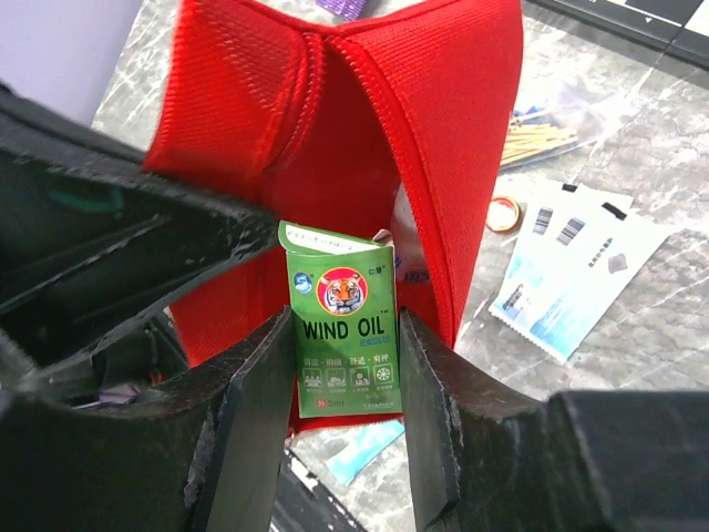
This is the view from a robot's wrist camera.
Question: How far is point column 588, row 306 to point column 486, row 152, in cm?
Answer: Around 19.7 cm

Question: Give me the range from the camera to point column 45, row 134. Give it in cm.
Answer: Around 11.1 cm

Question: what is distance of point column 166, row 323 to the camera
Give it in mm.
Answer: Around 462 mm

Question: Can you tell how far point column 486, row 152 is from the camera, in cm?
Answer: Around 12.8 cm

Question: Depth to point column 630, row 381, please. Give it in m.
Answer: Around 0.273 m

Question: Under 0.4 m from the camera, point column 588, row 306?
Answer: Yes

